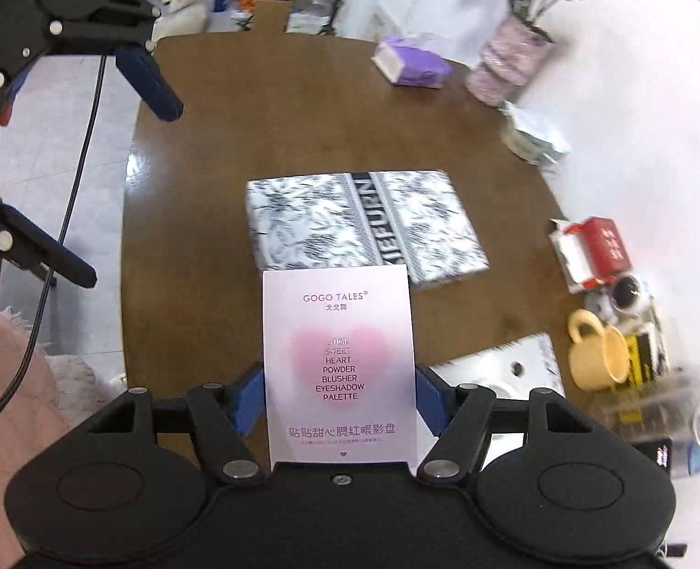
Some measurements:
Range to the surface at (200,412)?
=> The camera is 7.5cm from the surface at (200,412).
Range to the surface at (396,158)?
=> The camera is 50.2cm from the surface at (396,158).
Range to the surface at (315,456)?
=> The camera is 12.5cm from the surface at (315,456).
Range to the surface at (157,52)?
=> The camera is 46.1cm from the surface at (157,52).
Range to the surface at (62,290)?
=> The camera is 88.2cm from the surface at (62,290).
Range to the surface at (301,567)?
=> The camera is 3.3cm from the surface at (301,567).
